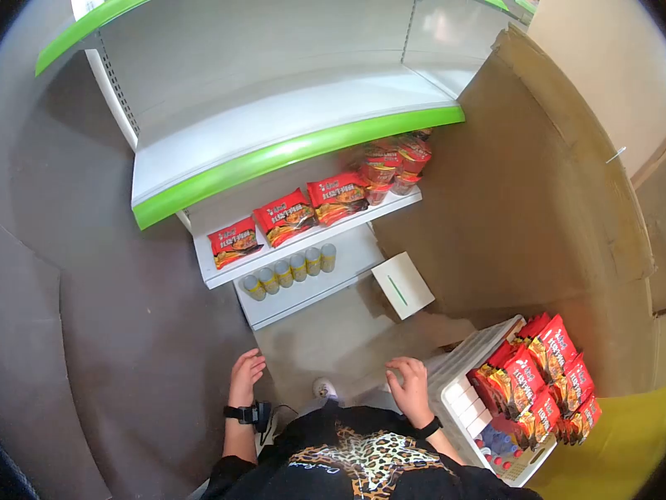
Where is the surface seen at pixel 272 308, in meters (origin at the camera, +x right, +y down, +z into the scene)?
(-0.321, 0.312, 1.303)

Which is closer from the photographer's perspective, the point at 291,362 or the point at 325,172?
the point at 325,172

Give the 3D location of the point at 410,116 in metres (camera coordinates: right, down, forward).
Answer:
(0.192, -0.330, 0.549)

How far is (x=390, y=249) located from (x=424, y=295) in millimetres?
322

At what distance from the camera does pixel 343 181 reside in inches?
32.18

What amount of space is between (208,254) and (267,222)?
23.7 cm

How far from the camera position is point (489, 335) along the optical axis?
735 millimetres

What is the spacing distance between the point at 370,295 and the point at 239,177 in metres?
1.138

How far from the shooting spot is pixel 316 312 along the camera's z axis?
138.5cm

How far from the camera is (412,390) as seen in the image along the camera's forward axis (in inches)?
15.11

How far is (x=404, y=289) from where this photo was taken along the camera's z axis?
46.57 inches

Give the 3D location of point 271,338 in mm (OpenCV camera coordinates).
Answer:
(-341, 493, 1341)

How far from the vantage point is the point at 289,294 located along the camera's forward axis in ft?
4.456

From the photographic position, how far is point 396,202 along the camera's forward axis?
0.936m

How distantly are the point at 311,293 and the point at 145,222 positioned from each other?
111.3 centimetres

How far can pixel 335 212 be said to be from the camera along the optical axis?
804 mm

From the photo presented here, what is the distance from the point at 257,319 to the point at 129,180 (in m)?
0.977

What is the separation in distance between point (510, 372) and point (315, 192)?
30.96 inches

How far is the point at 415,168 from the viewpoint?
0.819 metres
